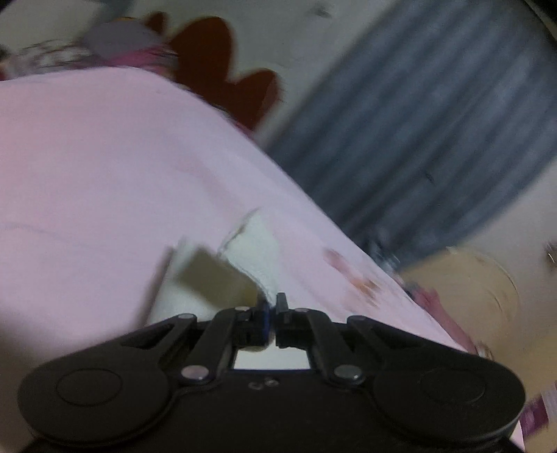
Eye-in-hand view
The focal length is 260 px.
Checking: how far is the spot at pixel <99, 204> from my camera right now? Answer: Close to 16.0 cm.
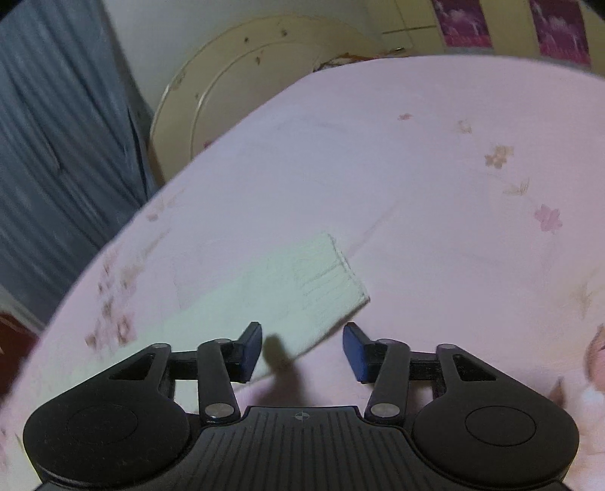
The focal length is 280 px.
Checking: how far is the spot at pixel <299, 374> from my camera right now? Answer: Close to 12.2 cm.
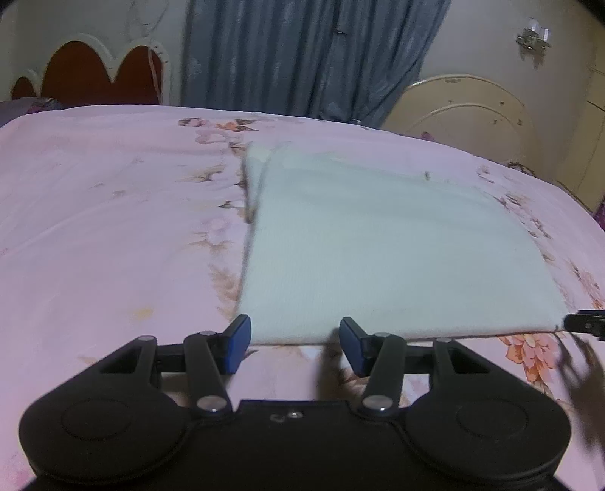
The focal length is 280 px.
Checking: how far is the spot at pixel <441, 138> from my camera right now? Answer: Close to 157.4 cm.
